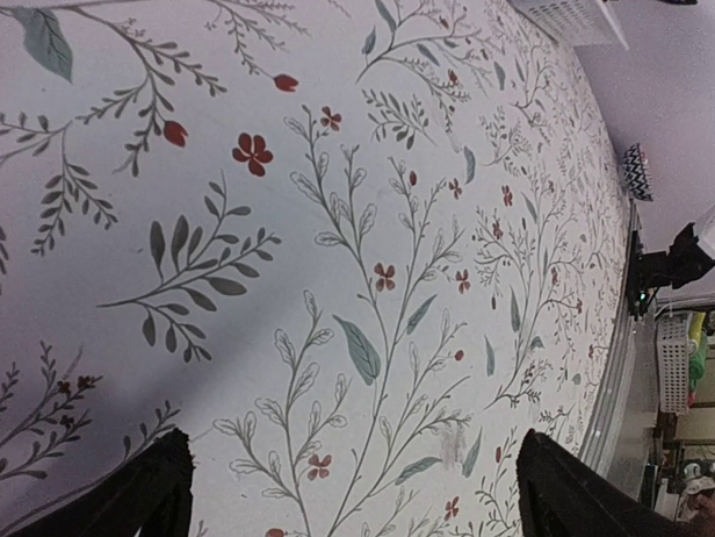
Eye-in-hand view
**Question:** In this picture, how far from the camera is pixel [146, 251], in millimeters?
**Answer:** 112 millimeters

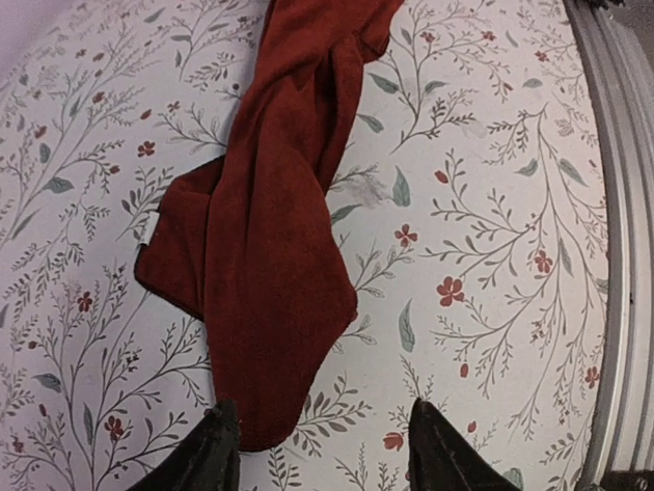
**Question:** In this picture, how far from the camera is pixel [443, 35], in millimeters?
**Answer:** 295 millimeters

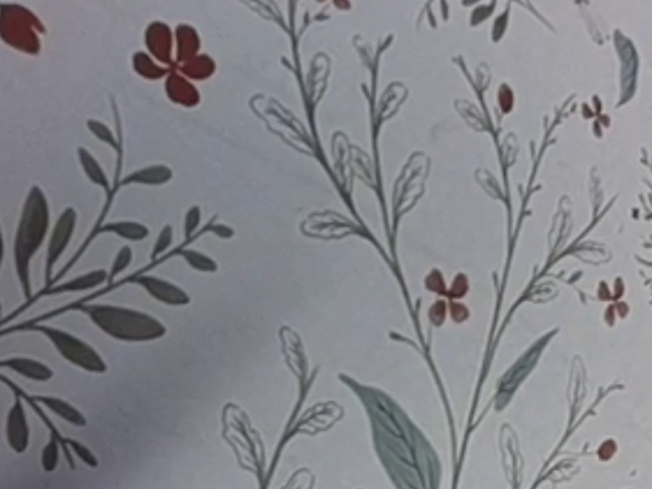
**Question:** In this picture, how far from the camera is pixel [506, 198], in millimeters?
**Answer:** 193 millimeters

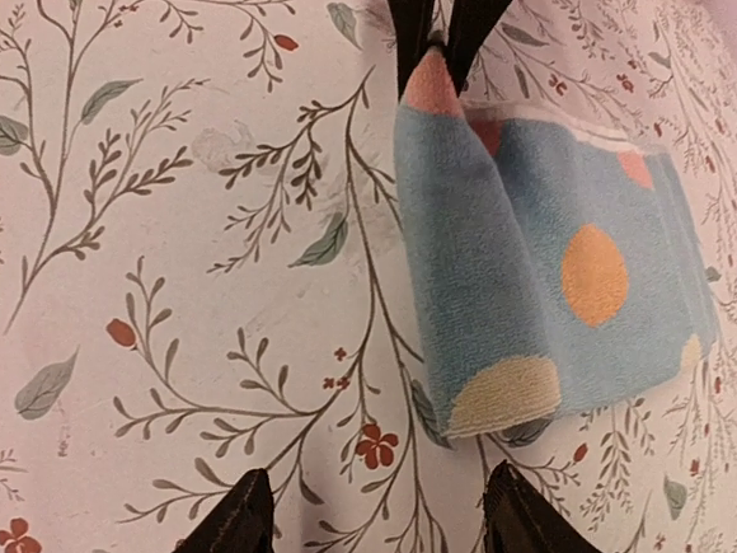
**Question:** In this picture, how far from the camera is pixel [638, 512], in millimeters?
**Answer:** 165 millimeters

